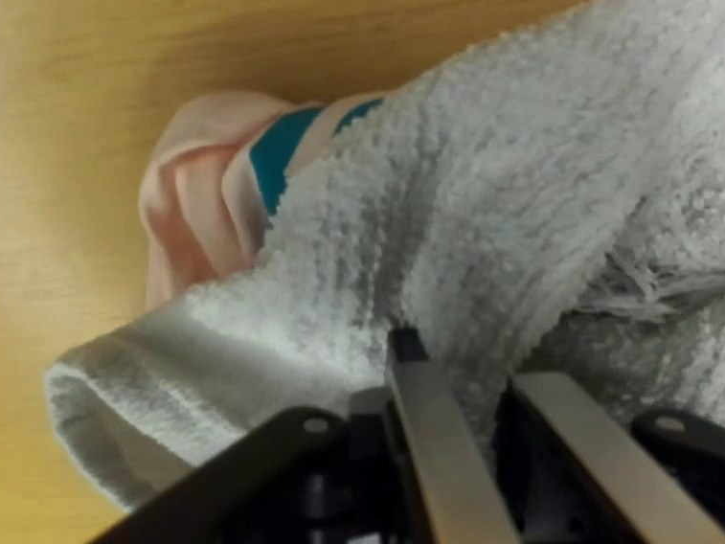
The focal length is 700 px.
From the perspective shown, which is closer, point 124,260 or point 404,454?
point 404,454

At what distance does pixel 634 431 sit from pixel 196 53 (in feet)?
0.56

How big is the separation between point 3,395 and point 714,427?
28.3 cm

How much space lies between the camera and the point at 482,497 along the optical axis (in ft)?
0.31

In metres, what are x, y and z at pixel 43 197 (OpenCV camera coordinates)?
(-0.119, -0.028, 0.255)

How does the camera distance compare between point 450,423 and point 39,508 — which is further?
point 39,508

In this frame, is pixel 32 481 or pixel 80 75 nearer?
pixel 80 75

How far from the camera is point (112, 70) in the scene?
0.23 m

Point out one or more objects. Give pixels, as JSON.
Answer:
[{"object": "off-white fabric towel", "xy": [542, 162]}]

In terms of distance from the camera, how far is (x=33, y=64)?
9.12 inches

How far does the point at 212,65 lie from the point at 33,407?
0.583ft

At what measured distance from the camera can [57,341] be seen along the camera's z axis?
284 mm

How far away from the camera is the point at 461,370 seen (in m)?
0.14

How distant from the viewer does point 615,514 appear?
9.4 cm

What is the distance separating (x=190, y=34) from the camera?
0.725ft

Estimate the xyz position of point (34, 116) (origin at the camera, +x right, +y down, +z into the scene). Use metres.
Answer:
(-0.115, -0.055, 0.240)

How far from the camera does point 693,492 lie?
0.12 metres

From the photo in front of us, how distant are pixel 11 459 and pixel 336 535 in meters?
0.26
